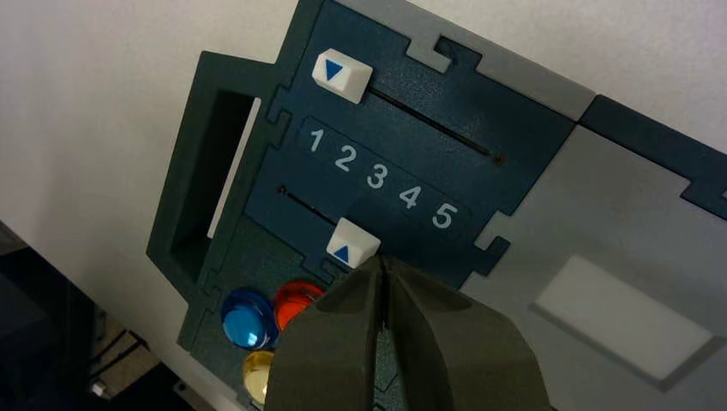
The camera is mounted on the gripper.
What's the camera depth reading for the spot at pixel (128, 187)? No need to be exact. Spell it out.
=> thirty-two centimetres
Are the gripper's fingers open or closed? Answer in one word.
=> Closed
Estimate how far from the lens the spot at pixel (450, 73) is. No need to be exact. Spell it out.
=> thirteen centimetres
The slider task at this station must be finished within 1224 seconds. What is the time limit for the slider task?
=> The time limit is 1224 seconds.
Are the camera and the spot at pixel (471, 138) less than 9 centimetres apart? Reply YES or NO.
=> NO
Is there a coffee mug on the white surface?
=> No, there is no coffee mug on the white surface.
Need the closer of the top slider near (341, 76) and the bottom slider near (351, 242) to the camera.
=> the top slider
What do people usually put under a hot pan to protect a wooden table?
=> A trivet or heatproof mat
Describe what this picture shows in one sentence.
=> A gripper hovers over a dark task board on a white surface, with sliders, printed numbers and coloured round buttons.
